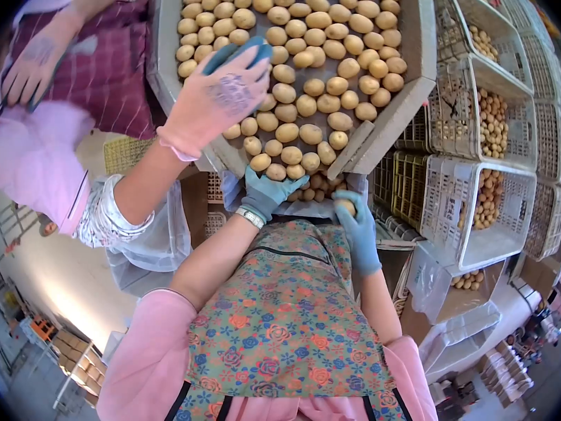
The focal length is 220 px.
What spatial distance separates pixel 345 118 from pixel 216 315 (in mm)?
460

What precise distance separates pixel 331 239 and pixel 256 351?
0.507m

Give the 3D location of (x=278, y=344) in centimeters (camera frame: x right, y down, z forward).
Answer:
(-0.2, 16.1, 22.6)

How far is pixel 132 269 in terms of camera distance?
3.137 ft

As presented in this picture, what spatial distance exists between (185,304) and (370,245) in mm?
358

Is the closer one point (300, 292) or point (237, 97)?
point (237, 97)

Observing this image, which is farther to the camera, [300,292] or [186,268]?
[186,268]

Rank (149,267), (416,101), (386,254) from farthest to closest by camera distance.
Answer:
(386,254), (149,267), (416,101)

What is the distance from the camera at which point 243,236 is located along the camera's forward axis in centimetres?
43.3

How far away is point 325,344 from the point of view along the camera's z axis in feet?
0.789

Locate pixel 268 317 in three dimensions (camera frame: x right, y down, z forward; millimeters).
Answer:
(-16, 143, 266)

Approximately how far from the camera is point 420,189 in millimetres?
791

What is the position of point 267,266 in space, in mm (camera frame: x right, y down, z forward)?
(-26, 111, 421)

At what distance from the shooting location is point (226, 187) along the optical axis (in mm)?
664

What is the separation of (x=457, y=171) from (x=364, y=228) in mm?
444

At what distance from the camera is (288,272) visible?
40.6 cm

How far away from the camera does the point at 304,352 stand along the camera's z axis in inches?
8.60

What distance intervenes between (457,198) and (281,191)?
57.7 cm

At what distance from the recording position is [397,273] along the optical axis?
0.799m

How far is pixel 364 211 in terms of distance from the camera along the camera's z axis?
0.409 metres

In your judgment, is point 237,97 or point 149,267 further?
point 149,267

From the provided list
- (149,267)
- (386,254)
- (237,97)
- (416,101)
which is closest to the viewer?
(237,97)

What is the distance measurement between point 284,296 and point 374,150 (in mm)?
321
